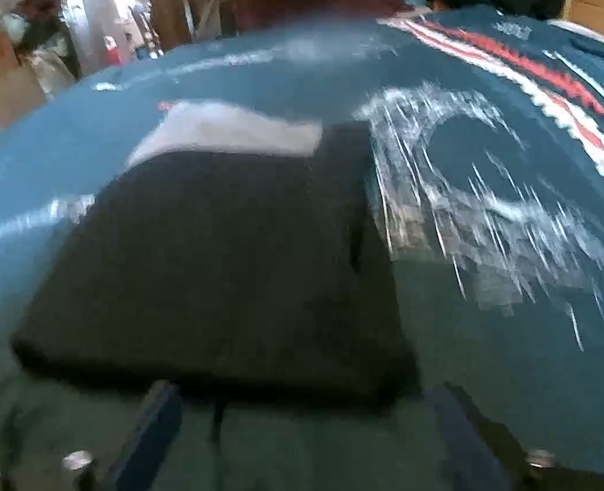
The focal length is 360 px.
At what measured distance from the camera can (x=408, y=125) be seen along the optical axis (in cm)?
33.8

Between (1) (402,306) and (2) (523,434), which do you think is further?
(1) (402,306)

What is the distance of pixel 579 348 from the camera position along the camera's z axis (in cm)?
15.3

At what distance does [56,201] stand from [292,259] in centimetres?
32.5

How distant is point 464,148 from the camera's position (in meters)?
0.293

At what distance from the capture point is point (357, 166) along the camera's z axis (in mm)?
294

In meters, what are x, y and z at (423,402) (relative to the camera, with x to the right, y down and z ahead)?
(0.059, 0.074, 0.153)

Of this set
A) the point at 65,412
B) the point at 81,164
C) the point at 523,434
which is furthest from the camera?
the point at 81,164

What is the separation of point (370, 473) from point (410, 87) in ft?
1.410

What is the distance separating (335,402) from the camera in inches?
6.26

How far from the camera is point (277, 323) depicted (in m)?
0.186

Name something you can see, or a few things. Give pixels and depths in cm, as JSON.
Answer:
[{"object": "black folded garment", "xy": [226, 279], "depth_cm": 21.4}, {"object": "blue patterned bedspread", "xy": [546, 338], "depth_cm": 16.4}]

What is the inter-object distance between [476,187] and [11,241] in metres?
0.472

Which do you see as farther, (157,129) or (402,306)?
(157,129)

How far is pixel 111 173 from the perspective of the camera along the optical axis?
38.0 centimetres

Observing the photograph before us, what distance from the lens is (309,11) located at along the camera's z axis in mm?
1173

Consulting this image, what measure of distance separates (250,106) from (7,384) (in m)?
0.416

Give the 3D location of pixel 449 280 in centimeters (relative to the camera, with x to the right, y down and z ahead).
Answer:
(8.8, 1.9, 20.3)
